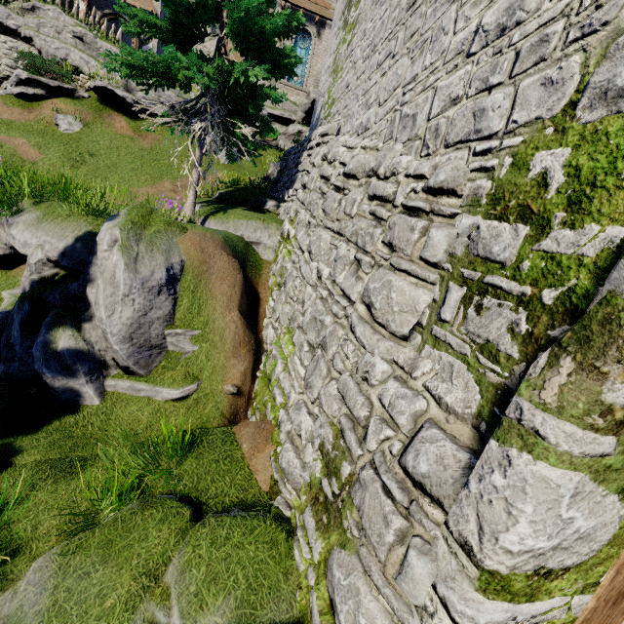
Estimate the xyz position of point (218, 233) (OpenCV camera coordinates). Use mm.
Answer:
(-2055, -1732, 6887)

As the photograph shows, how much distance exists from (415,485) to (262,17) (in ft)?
33.7

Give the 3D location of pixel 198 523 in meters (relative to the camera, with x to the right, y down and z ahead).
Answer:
(-1.32, 2.46, 3.63)

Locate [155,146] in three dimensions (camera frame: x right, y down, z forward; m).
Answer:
(-8.24, -8.71, 16.44)

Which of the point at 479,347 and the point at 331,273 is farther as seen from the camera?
the point at 331,273

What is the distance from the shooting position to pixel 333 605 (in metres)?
2.70

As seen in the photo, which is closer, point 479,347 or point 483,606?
point 483,606

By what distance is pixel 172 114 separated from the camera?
8.93 metres

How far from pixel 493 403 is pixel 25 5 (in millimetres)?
32152

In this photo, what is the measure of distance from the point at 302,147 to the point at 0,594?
1209cm

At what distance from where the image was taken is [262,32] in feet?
25.6

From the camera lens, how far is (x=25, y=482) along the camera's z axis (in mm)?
4062

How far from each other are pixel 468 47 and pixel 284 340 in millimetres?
4616

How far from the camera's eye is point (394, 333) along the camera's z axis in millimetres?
3213

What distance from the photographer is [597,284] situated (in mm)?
1666

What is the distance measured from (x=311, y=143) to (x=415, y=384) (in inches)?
342

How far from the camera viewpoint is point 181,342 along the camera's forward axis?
5.83 metres

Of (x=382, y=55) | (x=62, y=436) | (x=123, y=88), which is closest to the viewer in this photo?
(x=62, y=436)

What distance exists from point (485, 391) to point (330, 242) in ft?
12.2

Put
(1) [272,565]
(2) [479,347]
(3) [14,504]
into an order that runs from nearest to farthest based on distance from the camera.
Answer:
(2) [479,347] < (1) [272,565] < (3) [14,504]

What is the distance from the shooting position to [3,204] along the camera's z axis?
6906mm

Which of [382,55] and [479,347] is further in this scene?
[382,55]

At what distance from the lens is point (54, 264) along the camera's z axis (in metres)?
6.24
